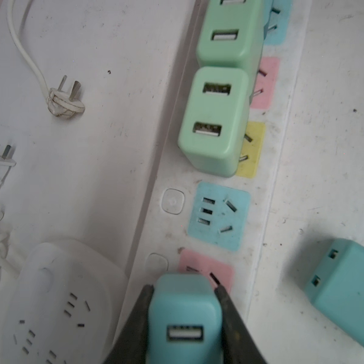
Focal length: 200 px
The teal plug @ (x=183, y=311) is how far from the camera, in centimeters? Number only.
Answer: 7.1
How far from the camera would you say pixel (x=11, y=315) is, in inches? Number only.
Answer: 6.8
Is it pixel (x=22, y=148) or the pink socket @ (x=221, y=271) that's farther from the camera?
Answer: pixel (x=22, y=148)
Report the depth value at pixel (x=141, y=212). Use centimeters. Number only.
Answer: 18.0
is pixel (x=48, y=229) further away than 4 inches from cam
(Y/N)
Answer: Y
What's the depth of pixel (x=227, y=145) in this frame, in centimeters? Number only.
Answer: 8.6
